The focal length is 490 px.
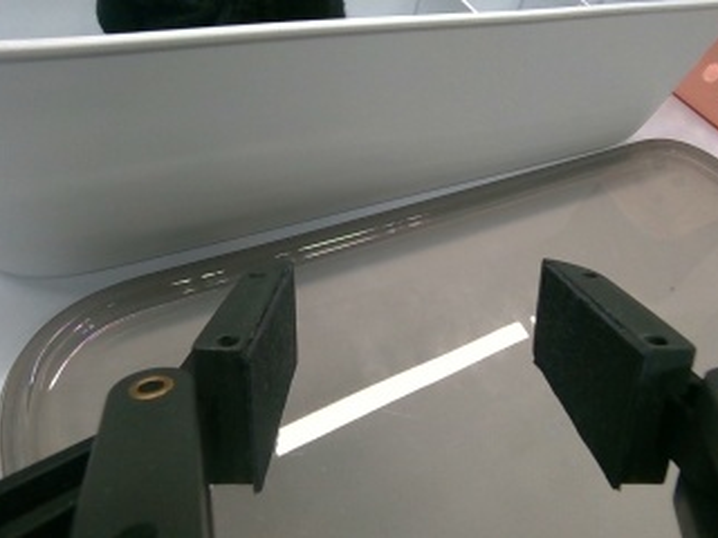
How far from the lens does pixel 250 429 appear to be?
0.068 metres

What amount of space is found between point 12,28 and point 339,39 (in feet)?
0.356

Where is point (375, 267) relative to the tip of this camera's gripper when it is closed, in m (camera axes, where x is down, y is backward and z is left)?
(-0.008, -0.056, 0.005)

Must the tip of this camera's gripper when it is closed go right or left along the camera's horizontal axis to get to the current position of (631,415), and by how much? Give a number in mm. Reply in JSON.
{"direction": "right", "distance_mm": 28}

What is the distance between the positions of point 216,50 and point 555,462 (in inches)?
5.48

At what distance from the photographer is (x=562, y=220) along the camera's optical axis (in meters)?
0.203

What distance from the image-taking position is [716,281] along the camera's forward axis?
0.198 meters

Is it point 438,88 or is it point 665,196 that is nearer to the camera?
point 438,88

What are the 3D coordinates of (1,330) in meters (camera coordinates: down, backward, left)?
(0.017, -0.134, 0.098)

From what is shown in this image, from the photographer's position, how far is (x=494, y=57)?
0.144 m

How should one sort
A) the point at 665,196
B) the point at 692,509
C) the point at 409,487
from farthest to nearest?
the point at 665,196 > the point at 409,487 > the point at 692,509

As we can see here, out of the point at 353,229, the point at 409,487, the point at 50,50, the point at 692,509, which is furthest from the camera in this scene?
the point at 353,229

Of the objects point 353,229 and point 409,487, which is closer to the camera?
point 409,487

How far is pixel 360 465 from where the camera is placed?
130 millimetres

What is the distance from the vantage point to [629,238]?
0.669ft

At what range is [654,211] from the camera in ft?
0.712

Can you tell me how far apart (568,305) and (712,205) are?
0.638 ft

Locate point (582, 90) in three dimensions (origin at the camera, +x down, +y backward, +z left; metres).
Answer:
(-0.067, -0.182, -0.084)

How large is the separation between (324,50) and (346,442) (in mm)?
101

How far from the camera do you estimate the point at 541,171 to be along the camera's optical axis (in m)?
0.217

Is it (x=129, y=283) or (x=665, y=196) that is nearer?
(x=129, y=283)

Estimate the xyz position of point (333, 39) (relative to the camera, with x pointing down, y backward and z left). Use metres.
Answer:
(-0.054, -0.113, 0.006)

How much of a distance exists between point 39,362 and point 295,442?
0.233ft

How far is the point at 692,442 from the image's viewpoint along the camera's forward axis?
0.064 metres

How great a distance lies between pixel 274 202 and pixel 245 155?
1.00 inches

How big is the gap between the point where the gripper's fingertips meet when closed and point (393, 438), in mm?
45

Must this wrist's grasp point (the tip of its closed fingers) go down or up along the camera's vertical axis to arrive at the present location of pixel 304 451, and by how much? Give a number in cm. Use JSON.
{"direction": "down", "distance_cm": 4.1}
